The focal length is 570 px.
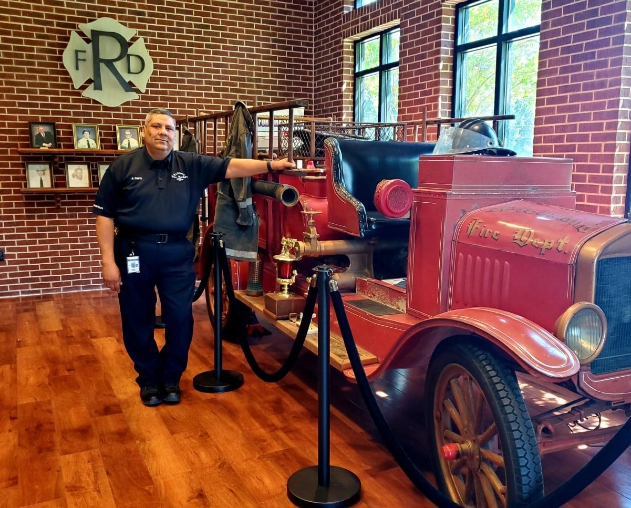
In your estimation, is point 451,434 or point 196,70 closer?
point 451,434

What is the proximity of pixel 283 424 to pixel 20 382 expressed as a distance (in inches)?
70.9

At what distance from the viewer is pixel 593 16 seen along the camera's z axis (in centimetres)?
386

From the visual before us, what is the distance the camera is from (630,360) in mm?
2043

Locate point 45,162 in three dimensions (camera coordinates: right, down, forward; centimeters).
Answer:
(-289, -98, 611)

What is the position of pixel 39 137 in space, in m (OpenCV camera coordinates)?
(-2.93, -1.24, 6.04)

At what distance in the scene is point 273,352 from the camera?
425cm

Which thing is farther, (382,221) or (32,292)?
(32,292)

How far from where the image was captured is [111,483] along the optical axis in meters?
2.45

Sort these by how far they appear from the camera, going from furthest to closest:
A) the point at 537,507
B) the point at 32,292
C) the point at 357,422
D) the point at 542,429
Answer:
the point at 32,292, the point at 357,422, the point at 542,429, the point at 537,507

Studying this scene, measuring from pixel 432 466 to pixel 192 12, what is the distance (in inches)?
237

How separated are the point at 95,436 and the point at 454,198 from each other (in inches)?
83.5

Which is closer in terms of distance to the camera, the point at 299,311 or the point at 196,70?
the point at 299,311

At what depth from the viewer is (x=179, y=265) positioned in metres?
3.24

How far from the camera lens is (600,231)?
198 centimetres

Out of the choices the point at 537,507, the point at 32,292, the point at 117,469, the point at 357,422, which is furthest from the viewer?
the point at 32,292

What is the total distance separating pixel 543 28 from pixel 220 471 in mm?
3843

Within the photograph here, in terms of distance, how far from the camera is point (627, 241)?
6.36 feet

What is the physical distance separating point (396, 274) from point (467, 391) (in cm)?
149

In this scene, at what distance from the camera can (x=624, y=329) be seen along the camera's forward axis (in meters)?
2.03

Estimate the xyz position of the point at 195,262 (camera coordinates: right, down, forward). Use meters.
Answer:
(-1.02, 0.08, 4.86)

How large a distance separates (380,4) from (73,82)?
11.2ft

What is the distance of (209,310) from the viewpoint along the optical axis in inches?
187
